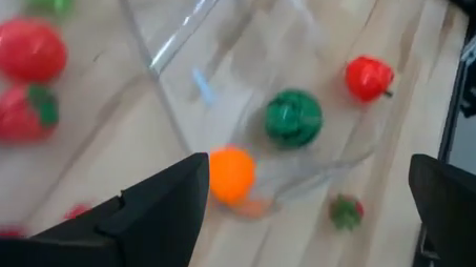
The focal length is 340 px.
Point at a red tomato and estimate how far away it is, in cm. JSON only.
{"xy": [26, 52], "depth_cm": 26.5}
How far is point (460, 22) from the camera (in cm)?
60.0
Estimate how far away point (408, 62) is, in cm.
51.1
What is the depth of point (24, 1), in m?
0.311
